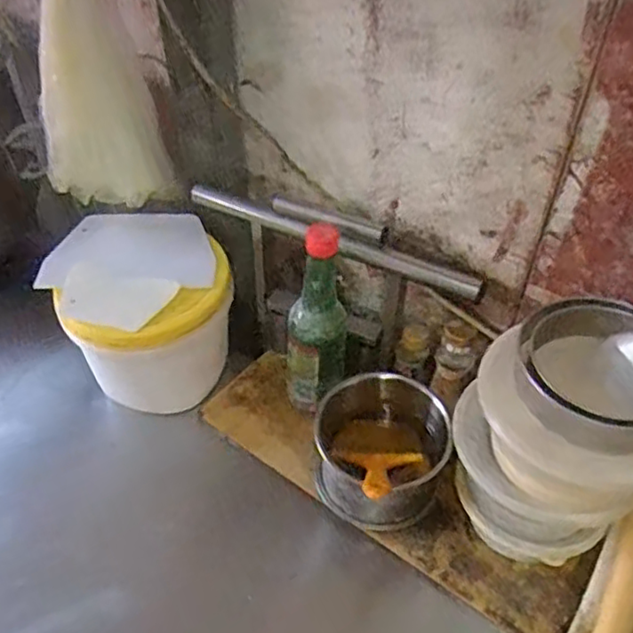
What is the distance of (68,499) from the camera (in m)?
0.75

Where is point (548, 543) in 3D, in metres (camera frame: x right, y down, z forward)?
(0.211, 0.207, 0.603)

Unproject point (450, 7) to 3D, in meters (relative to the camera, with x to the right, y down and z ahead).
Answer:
(0.105, -0.242, 0.519)

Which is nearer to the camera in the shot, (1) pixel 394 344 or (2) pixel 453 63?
(2) pixel 453 63

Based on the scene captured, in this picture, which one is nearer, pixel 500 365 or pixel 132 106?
pixel 500 365

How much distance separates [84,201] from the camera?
787 millimetres

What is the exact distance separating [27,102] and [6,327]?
1.089ft

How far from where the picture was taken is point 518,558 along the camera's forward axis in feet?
2.08

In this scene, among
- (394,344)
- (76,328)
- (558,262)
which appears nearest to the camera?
(558,262)

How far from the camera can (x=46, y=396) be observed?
0.86 meters

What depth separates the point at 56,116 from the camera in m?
0.72

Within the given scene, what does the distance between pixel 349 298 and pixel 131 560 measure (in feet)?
1.23

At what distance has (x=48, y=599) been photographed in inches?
25.93

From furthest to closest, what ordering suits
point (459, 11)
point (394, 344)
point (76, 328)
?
point (394, 344) → point (76, 328) → point (459, 11)

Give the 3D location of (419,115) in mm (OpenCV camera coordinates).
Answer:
(91, -179, 590)

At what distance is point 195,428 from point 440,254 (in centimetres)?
35.5

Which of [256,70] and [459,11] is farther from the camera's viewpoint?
[256,70]

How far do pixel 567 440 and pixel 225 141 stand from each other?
0.49 metres

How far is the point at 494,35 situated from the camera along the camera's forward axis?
0.51 m

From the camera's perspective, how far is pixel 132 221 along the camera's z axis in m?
0.80

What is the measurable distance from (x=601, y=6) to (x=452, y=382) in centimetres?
39.7

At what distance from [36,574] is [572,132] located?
65.6 centimetres

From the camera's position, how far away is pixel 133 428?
32.05 inches
